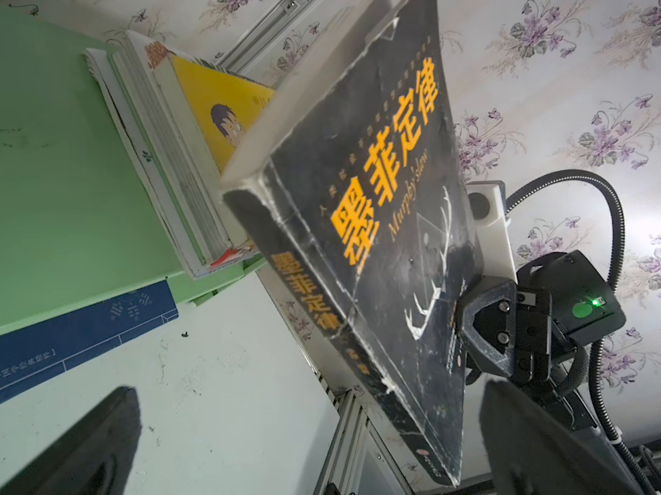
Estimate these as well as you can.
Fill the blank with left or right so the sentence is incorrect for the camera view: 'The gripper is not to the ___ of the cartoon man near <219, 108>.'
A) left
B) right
B)
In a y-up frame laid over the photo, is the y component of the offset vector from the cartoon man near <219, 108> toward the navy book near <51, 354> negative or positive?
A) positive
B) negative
B)
